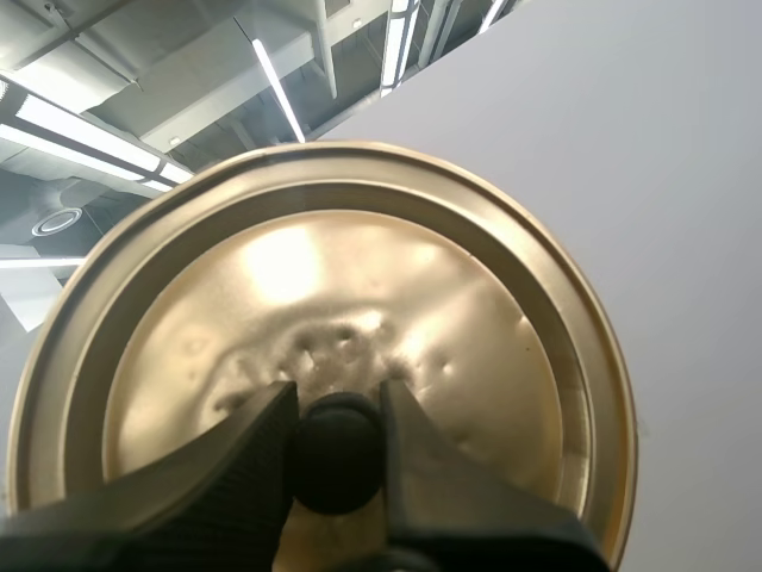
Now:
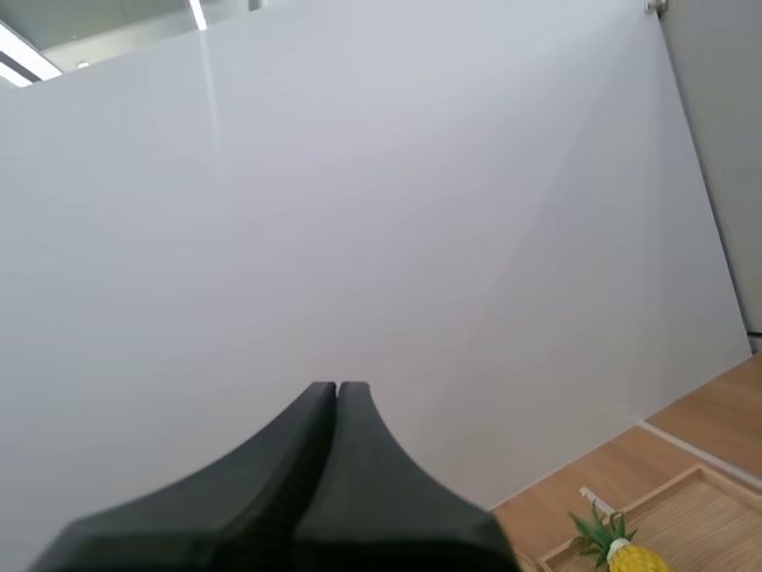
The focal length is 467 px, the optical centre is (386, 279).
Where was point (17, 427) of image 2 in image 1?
out of view
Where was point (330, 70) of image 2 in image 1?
[500, 153]
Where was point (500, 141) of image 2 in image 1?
out of view
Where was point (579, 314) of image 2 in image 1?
out of view
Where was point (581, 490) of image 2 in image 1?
out of view
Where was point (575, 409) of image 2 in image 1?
out of view
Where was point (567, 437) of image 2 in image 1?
out of view
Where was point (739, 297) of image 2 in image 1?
out of view
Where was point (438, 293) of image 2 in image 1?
[716, 453]
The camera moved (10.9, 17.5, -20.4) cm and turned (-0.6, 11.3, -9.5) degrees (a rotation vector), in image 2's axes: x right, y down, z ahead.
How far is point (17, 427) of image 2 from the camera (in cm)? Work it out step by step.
In image 1: out of view, so can't triangulate
Depth by eye ≈ 56.8 cm
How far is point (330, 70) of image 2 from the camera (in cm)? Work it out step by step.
In image 1: (500, 153)
Lens distortion: small
Without the rotation = (500, 153) rotated by (0.6, -11.3, 9.5) degrees = (425, 164)
Shift in x = 425 − 330 = 95 px
Pixels from centre = 425 − 386 = 39 px
Depth = (focal length × move right − pixels from centre × move ahead) / shift = (467 × 10.9 − 39 × (-20.4)) / 95 = (5090.3 − (-795.6)) / 95 = 5885.9 / 95 = 62.0 cm
